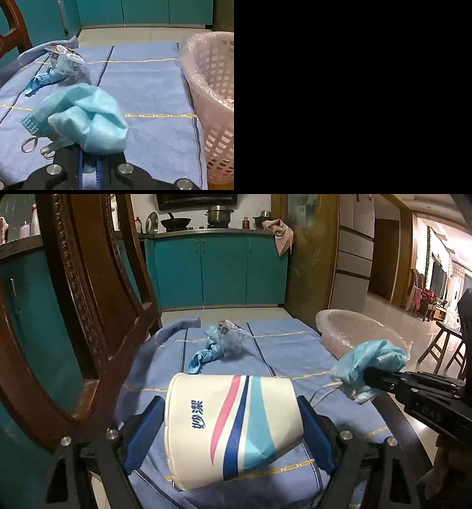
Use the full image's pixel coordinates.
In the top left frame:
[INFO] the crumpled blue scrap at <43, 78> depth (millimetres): 367
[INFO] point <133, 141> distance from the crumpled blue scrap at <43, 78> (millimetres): 233
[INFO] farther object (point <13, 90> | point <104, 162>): point <13, 90>
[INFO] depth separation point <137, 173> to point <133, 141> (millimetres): 166
